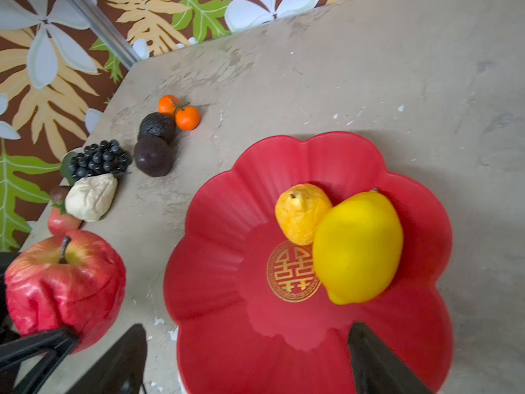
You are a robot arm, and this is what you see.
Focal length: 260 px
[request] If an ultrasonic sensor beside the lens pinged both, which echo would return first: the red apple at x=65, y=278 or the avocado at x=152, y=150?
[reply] The red apple.
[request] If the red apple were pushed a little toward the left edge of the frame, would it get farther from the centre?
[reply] Yes.
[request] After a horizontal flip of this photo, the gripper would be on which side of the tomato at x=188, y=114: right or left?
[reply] Left.
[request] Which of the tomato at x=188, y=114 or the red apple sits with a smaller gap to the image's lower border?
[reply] The red apple.
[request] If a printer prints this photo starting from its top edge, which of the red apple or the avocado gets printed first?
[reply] The avocado.
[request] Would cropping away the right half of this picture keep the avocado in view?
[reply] Yes.
